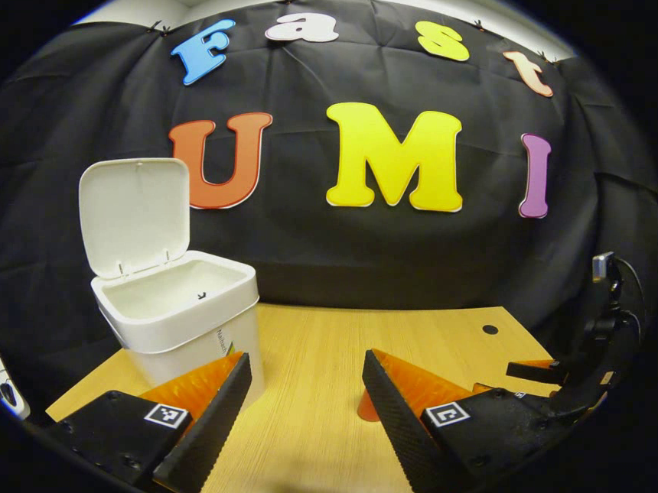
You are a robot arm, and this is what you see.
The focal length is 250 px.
1. Find the distance between the point at (411,371) and the camera.
A) 23.1cm
B) 4.9cm
C) 10.7cm
C
2. Quick one: the tabletop at (322,340) or the white garbage bin at (184,325), which is farther out from the camera?
A) the tabletop
B) the white garbage bin
A
3. Work out how far the black cloth wall at (314,256) is from the point at (291,361).
A) 47.4cm
B) 29.1cm
B
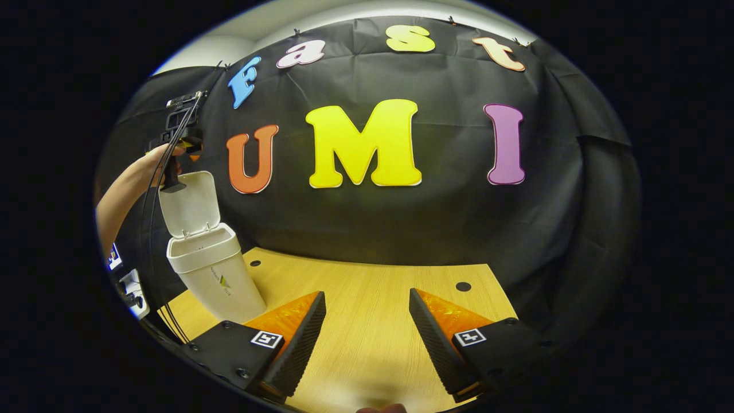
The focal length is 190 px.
4. Find the distance between the point at (308,204) and the camera.
A) 61.1cm
B) 39.5cm
A
5. Quick one: the table at (373,321) or the point at (284,334), which is farther out from the camera?
A) the table at (373,321)
B) the point at (284,334)
A
6. Work out how far the table at (373,321) is from the point at (284,238).
A) 193.3cm
B) 80.0cm
C) 51.5cm
D) 124.4cm
C
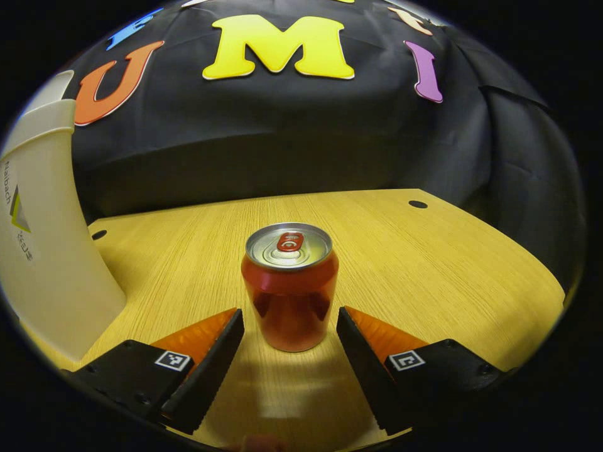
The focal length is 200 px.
7. Find the distance between the point at (452,235) and the camera.
A) 31.2cm
B) 22.2cm
C) 44.0cm
A
8. Quick one: the point at (281,267) or the point at (242,238), which is farther out from the camera?
A) the point at (242,238)
B) the point at (281,267)
A
9. Work out how far the point at (281,267) is from the point at (452,235).
A) 37.2cm
B) 18.9cm
C) 145.1cm
D) 73.5cm
A
